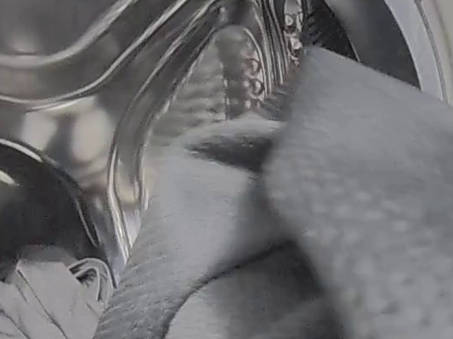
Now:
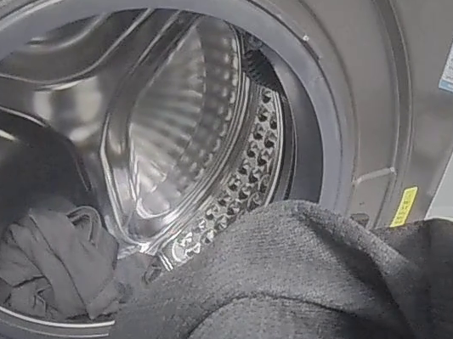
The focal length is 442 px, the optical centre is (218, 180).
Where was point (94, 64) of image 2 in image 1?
[99, 80]
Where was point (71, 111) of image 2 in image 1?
[73, 146]
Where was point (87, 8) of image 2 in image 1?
out of view
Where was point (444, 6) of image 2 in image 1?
out of view
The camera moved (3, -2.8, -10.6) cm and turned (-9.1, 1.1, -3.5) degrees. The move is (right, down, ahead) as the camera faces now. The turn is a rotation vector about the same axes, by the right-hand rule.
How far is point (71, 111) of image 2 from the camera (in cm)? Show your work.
Match in image 1: (73, 146)
Lens distortion: too large to triangulate
Depth ~ 50.2 cm
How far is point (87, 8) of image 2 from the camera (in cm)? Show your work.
Match in image 1: out of view, so can't triangulate
Depth ~ 20.5 cm
